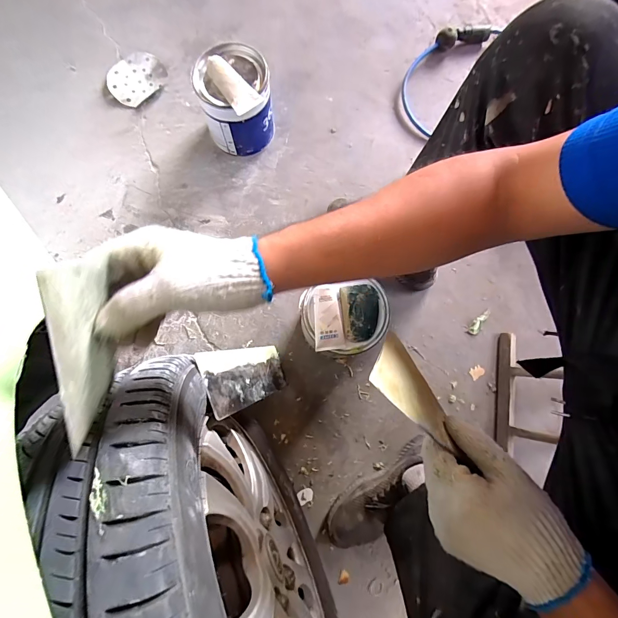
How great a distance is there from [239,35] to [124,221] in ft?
1.893

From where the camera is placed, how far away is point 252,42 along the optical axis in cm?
87.0

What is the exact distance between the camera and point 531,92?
12.86 inches

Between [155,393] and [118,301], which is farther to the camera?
[155,393]

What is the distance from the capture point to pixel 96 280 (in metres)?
0.225

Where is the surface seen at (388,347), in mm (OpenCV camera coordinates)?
(71, 34, 302)

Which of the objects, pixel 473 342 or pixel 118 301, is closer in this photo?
pixel 118 301

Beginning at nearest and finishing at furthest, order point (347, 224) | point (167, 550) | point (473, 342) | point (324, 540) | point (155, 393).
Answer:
point (167, 550), point (347, 224), point (155, 393), point (324, 540), point (473, 342)

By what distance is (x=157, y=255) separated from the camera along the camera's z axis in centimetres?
23.8

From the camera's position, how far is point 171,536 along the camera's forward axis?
21.8 centimetres

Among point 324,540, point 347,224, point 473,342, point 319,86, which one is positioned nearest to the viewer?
point 347,224

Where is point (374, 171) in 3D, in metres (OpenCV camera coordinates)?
(0.155, -0.324, 0.804)

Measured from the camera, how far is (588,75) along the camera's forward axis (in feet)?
0.991

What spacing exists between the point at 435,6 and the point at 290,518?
4.230 feet

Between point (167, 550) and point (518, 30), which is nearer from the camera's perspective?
point (167, 550)

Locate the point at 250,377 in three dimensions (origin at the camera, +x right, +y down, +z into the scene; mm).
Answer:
(-95, 111, 554)

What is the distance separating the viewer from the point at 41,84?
85.4cm

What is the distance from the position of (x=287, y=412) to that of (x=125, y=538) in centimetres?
50.9

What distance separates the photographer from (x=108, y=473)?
236 millimetres

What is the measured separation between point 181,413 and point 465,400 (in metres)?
0.609

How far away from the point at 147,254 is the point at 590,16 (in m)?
0.431

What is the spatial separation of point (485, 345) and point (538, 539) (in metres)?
0.556

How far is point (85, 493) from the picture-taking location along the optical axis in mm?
229
